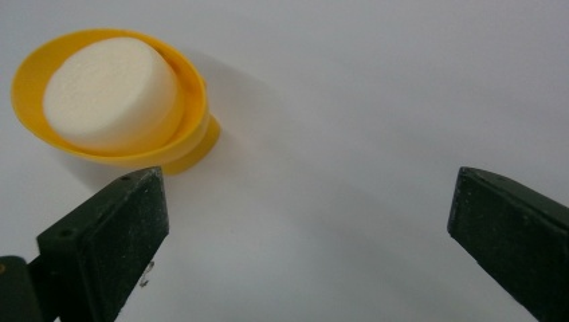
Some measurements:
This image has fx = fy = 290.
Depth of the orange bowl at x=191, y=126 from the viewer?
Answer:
154 millimeters.
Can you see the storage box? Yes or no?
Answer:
No.
